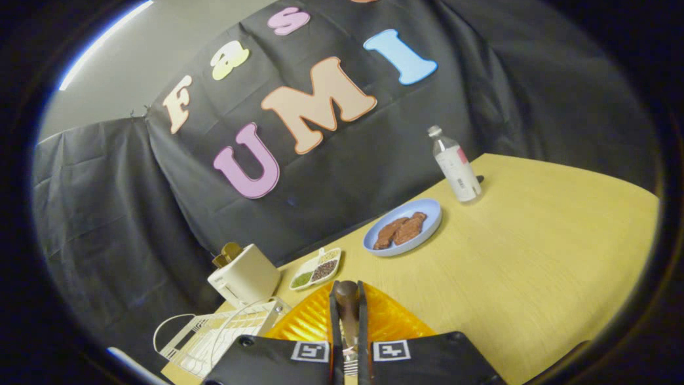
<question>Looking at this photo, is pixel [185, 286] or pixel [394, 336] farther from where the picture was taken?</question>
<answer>pixel [185, 286]</answer>
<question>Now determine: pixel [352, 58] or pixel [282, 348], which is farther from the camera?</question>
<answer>pixel [352, 58]</answer>
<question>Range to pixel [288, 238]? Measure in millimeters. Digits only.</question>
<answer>882</answer>
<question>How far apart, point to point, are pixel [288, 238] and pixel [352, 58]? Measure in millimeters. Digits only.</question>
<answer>879</answer>
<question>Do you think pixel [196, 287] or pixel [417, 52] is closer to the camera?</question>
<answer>pixel [417, 52]</answer>
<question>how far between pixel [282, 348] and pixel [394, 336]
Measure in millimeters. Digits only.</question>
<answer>49</answer>
